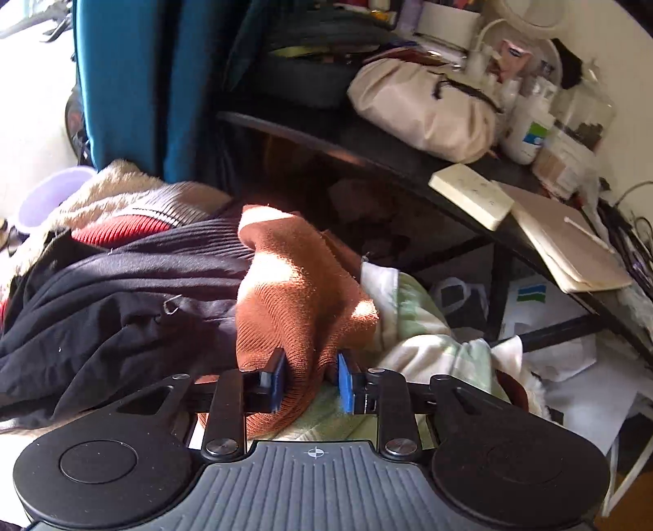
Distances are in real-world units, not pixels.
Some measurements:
The distance from pixel (415, 309) to pixel (183, 203) is 0.312 m.
Pixel (374, 129) lies at roughly 0.372 m from the camera.
The z-distance from the camera to pixel (415, 309) is 0.266 m.
Of the two, pixel (546, 226) and pixel (185, 350), the farther is pixel (546, 226).
Between pixel (525, 348) and pixel (450, 345), the one closer to the camera is pixel (450, 345).
